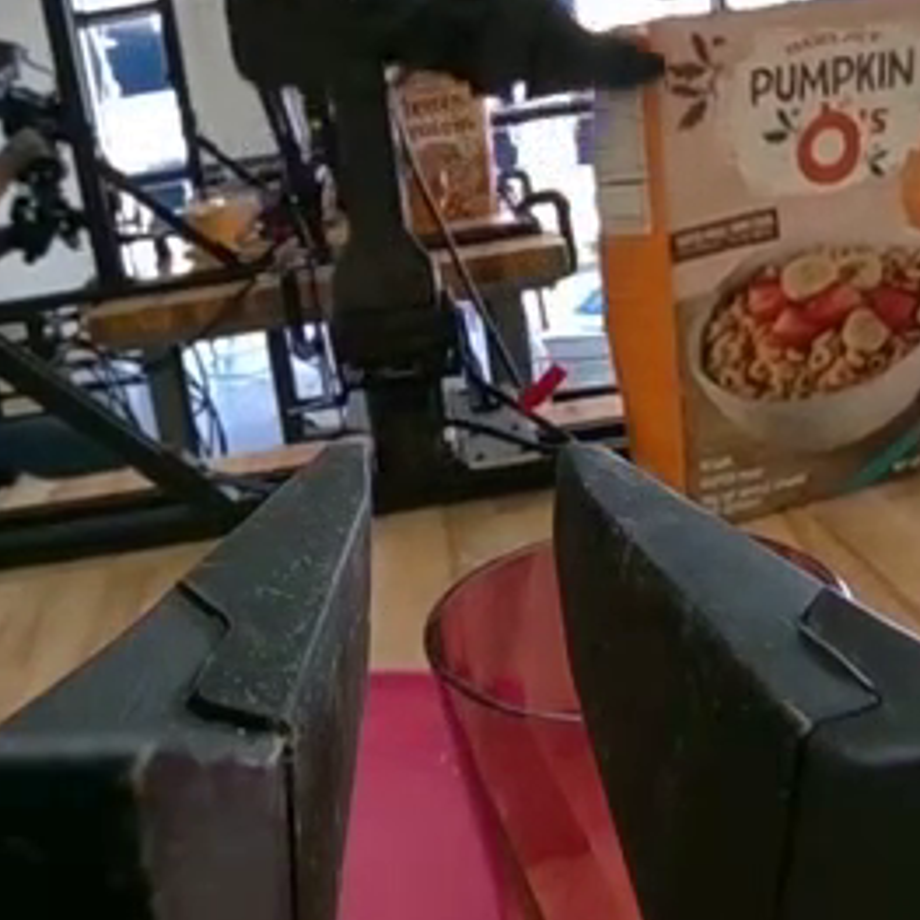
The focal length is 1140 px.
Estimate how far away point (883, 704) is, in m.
0.062
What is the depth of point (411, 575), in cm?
66.5
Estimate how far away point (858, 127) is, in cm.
62.0
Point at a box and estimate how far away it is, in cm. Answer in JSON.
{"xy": [799, 166], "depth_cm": 62.0}
